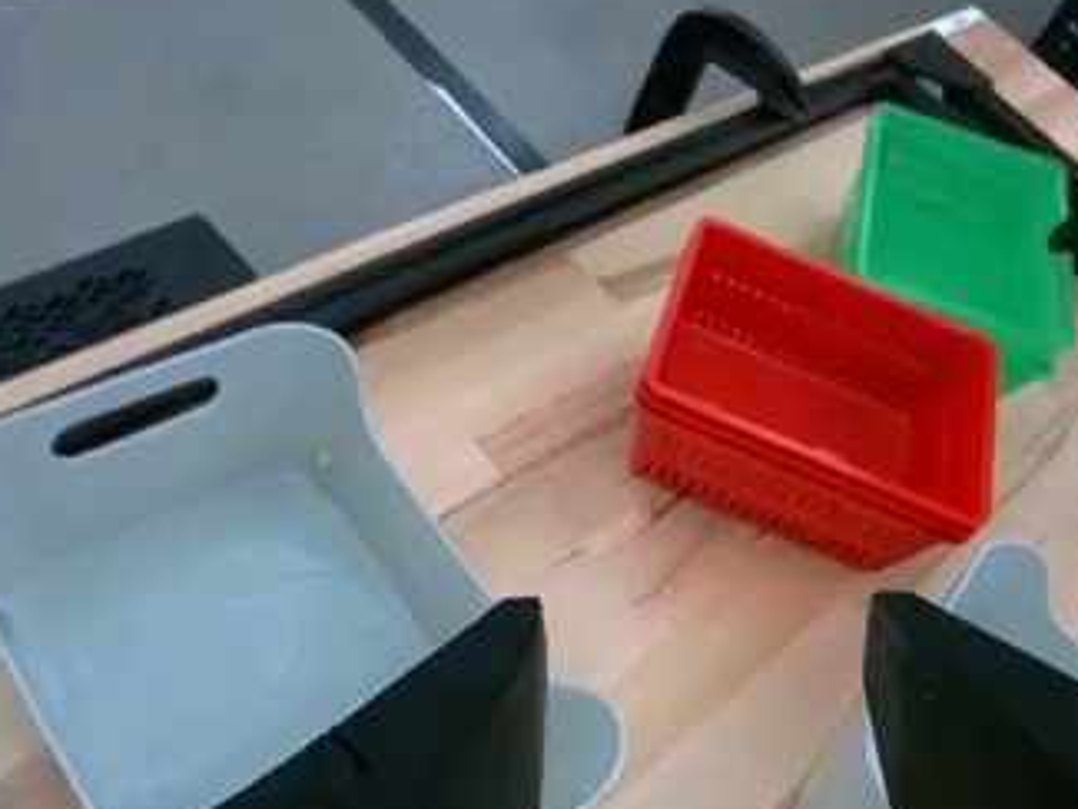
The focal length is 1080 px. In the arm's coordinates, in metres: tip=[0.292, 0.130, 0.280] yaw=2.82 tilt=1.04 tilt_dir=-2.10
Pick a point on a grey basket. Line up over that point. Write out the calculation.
Grey basket: pixel (217, 578)
Going straight down, the gripper lands: below the image
Offset right in the image ≈ -0.067 m
Offset up in the image ≈ 0.155 m
Image right, in the arm's axes = (cos(yaw), sin(yaw)) = (cos(2.82), sin(2.82)) = (-0.949, 0.316)
Image up, in the arm's axes = (-sin(yaw), cos(yaw)) = (-0.316, -0.949)
Move = offset right · image right + offset up · image up = -0.067 · (-0.949, 0.316) + 0.155 · (-0.316, -0.949) = (0.015, -0.168) m
Target = tip + move = (0.292, 0.130) + (0.015, -0.168) = (0.307, -0.038) m
Length of the move = √(0.015² + (-0.168)²) = 0.169 m
Lined up before moving (within 0.02 m)? 0.169 ≥ 0.02, so no
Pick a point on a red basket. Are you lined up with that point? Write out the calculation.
Red basket: pixel (814, 396)
Going straight down, the gripper lands: below the image
Offset right in the image ≈ 0.189 m
Offset up in the image ≈ 0.300 m
Image right, in the arm's axes = (cos(yaw), sin(yaw)) = (cos(2.82), sin(2.82)) = (-0.949, 0.316)
Image up, in the arm's axes = (-sin(yaw), cos(yaw)) = (-0.316, -0.949)
Move = offset right · image right + offset up · image up = 0.189 · (-0.949, 0.316) + 0.300 · (-0.316, -0.949) = (-0.274, -0.225) m
Target = tip + move = (0.292, 0.130) + (-0.274, -0.225) = (0.018, -0.095) m
Length of the move = √((-0.274)² + (-0.225)²) = 0.355 m
Lined up (within 0.02 m)? 0.355 ≥ 0.02, so no
